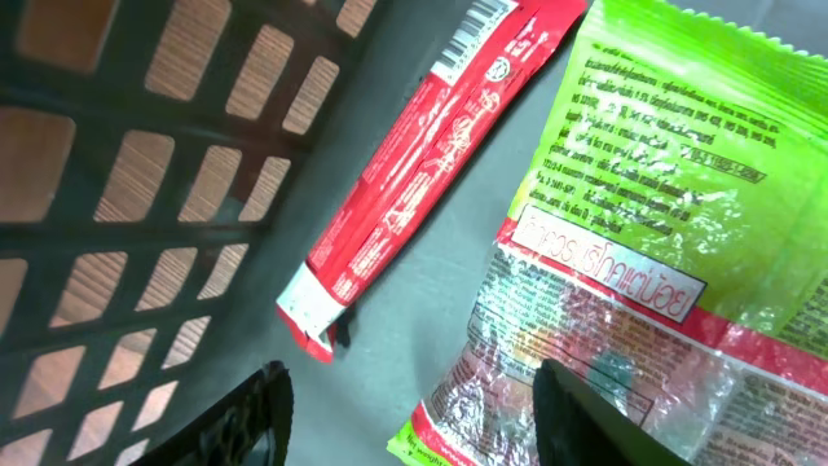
how far left right up down to get on the sachet
Use millimeters.
Move the gripper 1 mm right and 28 mm up.
